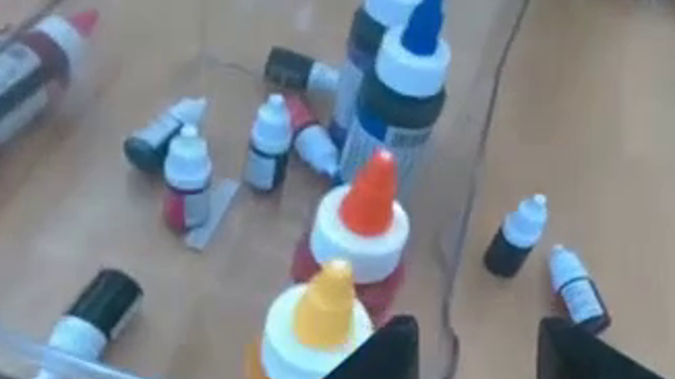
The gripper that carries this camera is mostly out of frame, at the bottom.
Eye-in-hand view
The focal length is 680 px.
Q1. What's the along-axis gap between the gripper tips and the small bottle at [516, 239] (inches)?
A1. About 7.6 inches, forward only.

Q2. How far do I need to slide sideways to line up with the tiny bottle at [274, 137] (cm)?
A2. About 7.4 centimetres left.

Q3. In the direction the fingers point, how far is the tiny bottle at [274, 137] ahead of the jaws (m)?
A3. The tiny bottle at [274, 137]: 0.198 metres.

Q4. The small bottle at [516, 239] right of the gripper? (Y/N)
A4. Y

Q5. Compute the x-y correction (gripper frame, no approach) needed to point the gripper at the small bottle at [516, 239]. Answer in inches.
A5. Shift 1.3 inches right and 1.9 inches down.

